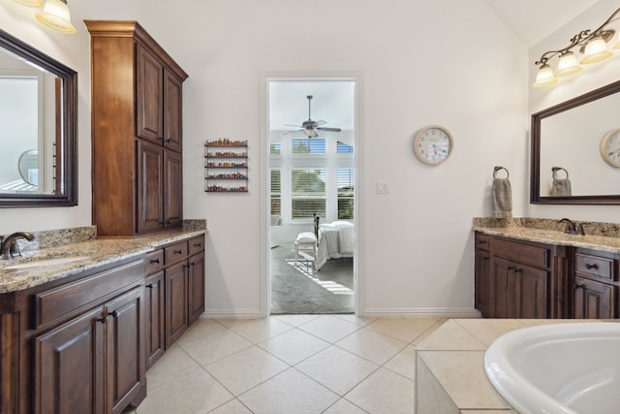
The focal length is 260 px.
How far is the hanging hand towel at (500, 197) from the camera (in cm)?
245.9
